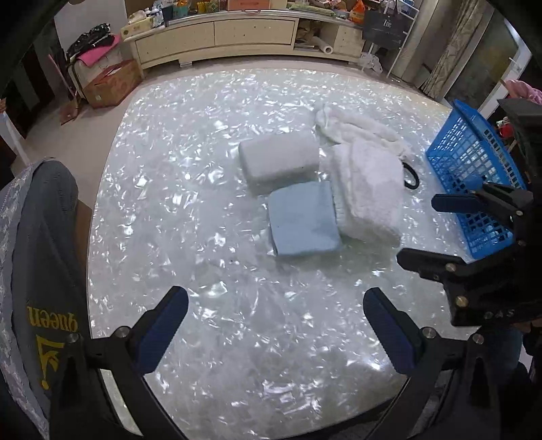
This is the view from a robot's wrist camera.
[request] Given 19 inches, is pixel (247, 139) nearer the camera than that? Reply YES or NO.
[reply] YES
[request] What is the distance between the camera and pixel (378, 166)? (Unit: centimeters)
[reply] About 22.4 centimeters.
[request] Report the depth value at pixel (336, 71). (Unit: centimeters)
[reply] Maybe 119.4 centimeters.
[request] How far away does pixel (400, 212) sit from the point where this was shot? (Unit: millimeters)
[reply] Pixel (400, 212) sits about 209 millimeters away.
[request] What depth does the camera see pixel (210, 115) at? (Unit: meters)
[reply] About 0.275 meters from the camera.
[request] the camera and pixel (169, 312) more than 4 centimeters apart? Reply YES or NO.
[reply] YES
